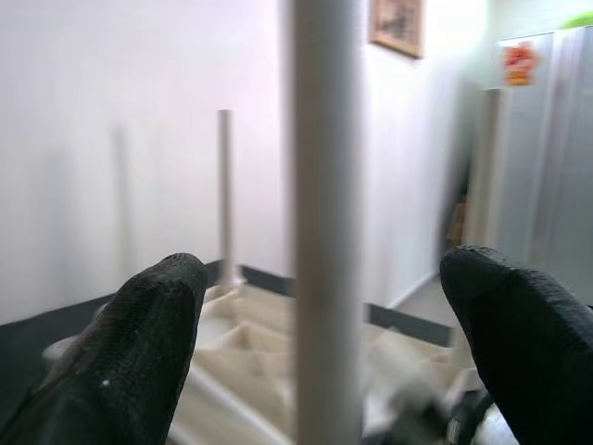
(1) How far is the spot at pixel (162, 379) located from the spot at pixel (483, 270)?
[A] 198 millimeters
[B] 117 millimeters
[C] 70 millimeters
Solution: [C] 70 millimeters
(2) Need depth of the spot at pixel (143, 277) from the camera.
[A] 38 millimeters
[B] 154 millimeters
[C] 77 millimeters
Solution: [C] 77 millimeters
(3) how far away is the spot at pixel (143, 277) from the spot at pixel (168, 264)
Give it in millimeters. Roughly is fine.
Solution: 10 millimeters
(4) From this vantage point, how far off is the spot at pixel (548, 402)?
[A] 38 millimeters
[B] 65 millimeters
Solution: [B] 65 millimeters
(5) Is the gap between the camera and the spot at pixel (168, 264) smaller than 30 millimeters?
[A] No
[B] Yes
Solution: [A] No
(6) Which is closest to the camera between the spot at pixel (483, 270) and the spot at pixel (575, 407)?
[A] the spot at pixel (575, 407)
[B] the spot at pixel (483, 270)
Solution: [A] the spot at pixel (575, 407)
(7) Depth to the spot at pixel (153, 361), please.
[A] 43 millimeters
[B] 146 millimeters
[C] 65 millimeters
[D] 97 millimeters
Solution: [C] 65 millimeters
